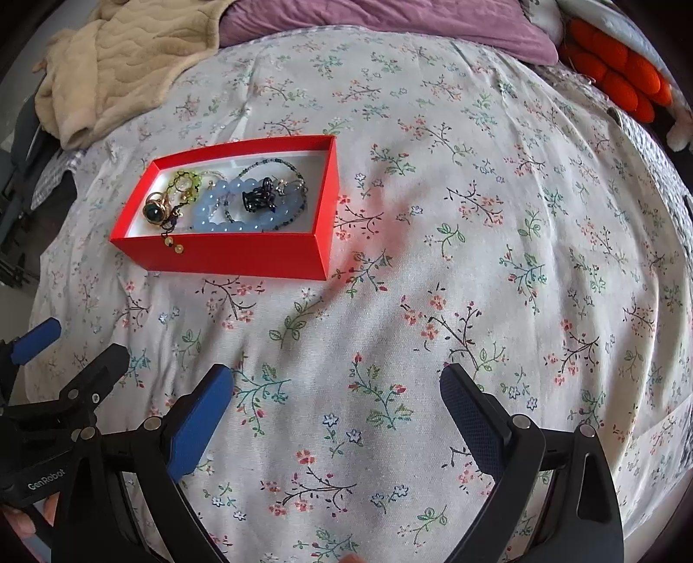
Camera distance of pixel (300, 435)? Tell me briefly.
It's 0.151 metres away.
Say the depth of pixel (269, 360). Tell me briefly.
0.173 metres from the camera.
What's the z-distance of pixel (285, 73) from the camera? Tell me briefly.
It's 0.275 metres away.
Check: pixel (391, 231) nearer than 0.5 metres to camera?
Yes.
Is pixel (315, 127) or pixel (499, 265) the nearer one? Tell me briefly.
Pixel (499, 265), by the look of it.
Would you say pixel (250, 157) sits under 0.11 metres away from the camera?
No.
